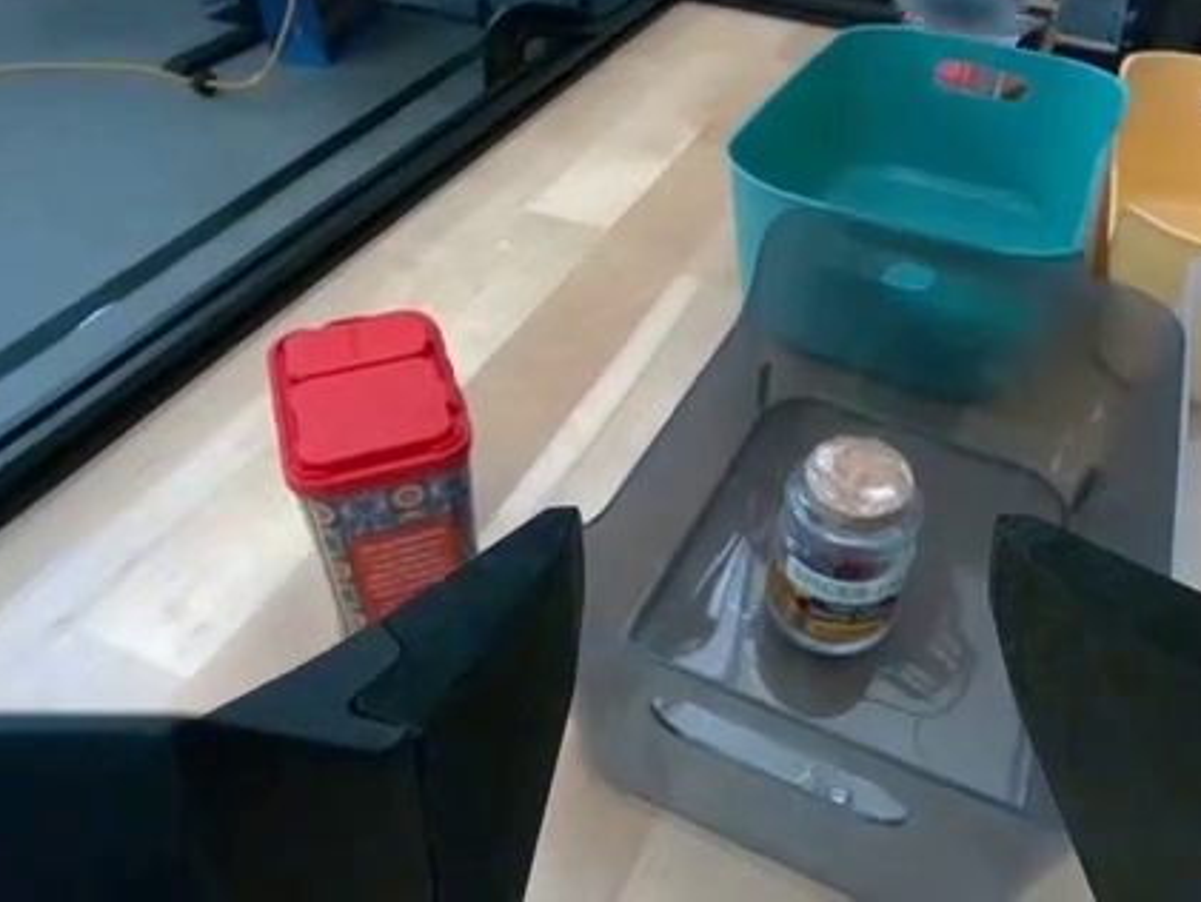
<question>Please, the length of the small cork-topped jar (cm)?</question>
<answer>6.7 centimeters</answer>
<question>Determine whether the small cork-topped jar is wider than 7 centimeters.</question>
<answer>no</answer>
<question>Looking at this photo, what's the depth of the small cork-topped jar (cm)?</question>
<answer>25.2 centimeters</answer>
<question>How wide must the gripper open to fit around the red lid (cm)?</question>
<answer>4.6 centimeters</answer>
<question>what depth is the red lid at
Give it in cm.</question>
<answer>24.1 centimeters</answer>
